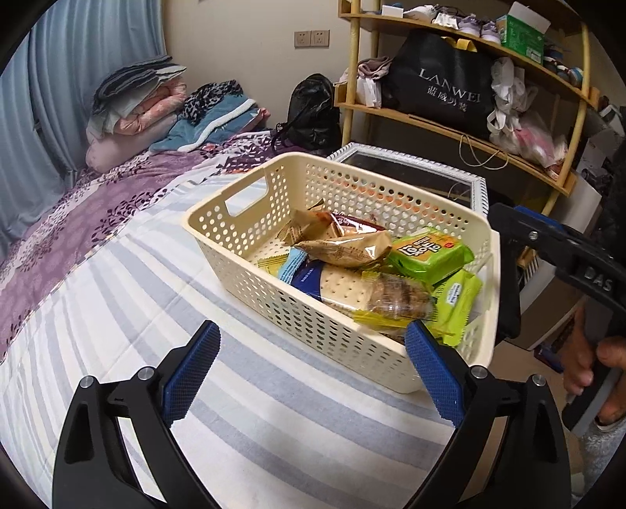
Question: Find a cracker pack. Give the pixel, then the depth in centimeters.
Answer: <340, 287>, 18.1 cm

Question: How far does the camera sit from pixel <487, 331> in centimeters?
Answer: 12.5

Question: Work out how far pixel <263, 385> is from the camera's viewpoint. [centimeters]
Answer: 20.0

